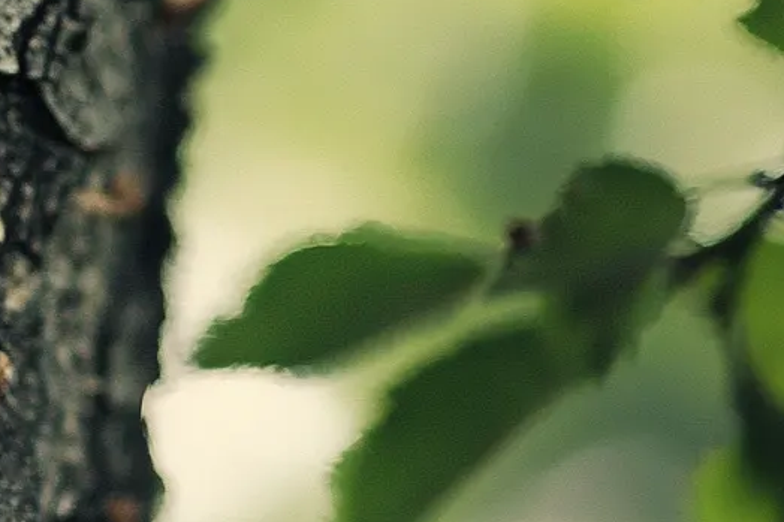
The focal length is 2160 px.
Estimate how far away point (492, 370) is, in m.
0.36
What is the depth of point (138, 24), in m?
0.39
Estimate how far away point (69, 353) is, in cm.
36.3
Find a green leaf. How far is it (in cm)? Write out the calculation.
Position in the image: (343, 298)
Opposite edges: (196, 350), (487, 249)
Size in pixels = sqrt((487 - 196)^2 + (350 - 249)^2) = 308 px
Actual size: about 5.0 cm
Distance = focal length * actual size / size in pixels = 2160 * 5.0 / 308 = 35.1 cm
